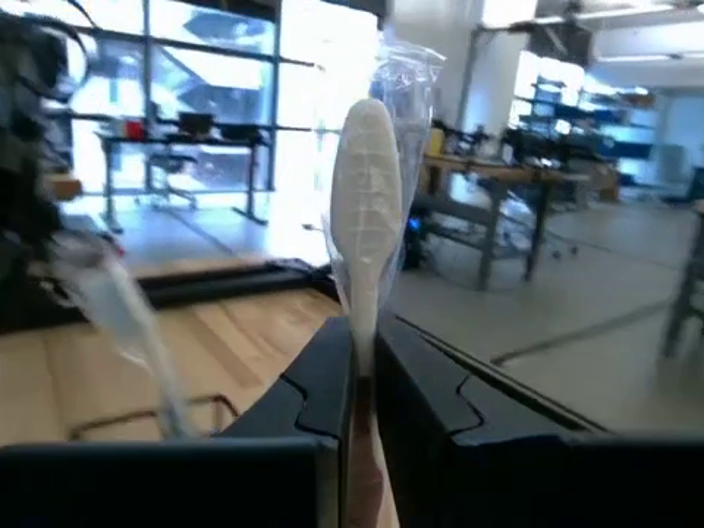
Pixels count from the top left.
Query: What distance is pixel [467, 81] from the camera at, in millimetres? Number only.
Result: 4313
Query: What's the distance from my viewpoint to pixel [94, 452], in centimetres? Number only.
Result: 3.4
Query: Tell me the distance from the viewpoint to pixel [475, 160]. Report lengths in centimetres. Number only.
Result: 343.9
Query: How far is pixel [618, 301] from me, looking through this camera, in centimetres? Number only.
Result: 326.1
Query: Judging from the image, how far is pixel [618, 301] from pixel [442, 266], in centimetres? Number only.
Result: 116.4
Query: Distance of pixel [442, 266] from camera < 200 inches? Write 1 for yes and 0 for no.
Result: 1
